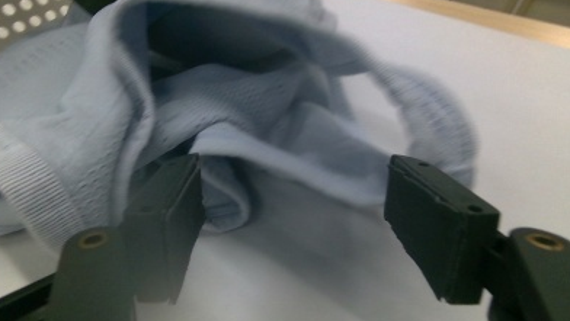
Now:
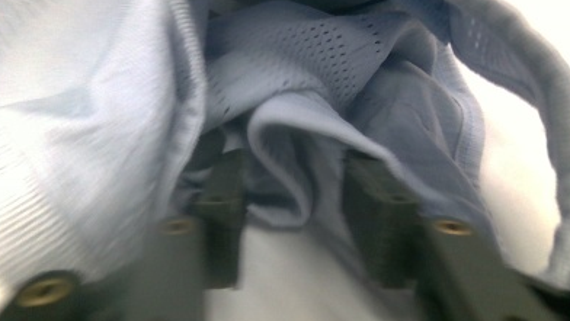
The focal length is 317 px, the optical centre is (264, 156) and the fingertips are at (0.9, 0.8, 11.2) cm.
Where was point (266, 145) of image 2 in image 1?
[205, 164]
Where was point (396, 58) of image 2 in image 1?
[297, 101]
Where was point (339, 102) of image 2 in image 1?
[258, 133]
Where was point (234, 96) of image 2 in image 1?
[171, 129]
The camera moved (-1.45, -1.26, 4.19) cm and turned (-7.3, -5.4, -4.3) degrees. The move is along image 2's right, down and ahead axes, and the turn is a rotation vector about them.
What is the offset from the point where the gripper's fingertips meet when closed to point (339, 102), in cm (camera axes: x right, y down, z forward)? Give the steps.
In image 1: (258, 133)
Lens distortion: small
Without the rotation = (258, 133) rotated by (7.3, 5.4, 4.3) degrees = (291, 92)
Shift in x = 291 - 339 = -48 px
Pixels from centre = 291 - 264 = 27 px
Depth = (focal length · move right - pixels from centre · move ahead) / shift = (317 · (-1.45) - 27 · 4.19) / (-48) = (-459.65 - 113.13) / (-48) = -572.78 / (-48) = 11.9 cm
Right of the camera = (x - centre x) · depth / focal length = (339 - 264) · 11.9 / 317 = 2.8 cm
Down from the camera = (y - centre y) · depth / focal length = (102 - 156) · 11.9 / 317 = -2.0 cm
Offset = (right, down, depth) - fingertips = (2.8, -2.0, 11.9) - (0.9, 0.8, 11.2) = (1.9, -2.8, 0.7) cm
Would the fingertips close on that exact spot? no
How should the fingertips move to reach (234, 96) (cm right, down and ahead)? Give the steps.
In image 1: (171, 129)
Lens distortion: small, but the parallax is too slight for a reliable depth
Estimated depth ≈ 10.8 cm
Right of the camera = (x - centre x) · depth / focal length = (234 - 264) · 10.8 / 317 = -1.0 cm
Down from the camera = (y - centre y) · depth / focal length = (96 - 156) · 10.8 / 317 = -2.0 cm
Offset = (right, down, depth) - fingertips = (-1.0, -2.0, 10.8) - (0.9, 0.8, 11.2) = (-1.9, -2.8, -0.4) cm
Would the fingertips close on that exact spot? no
